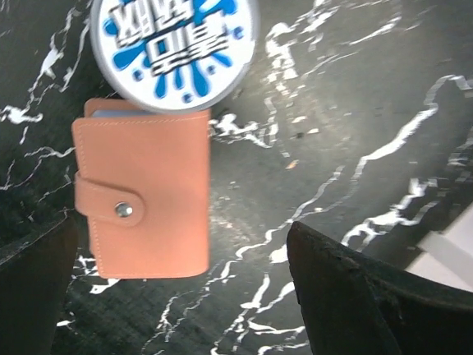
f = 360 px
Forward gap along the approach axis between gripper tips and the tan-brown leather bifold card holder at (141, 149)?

About 6.1 cm, forward only.

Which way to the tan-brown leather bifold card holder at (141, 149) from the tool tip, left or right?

From what I can see, left.

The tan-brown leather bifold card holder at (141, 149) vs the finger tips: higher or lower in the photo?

In the photo, the tan-brown leather bifold card holder at (141, 149) appears higher than the finger tips.

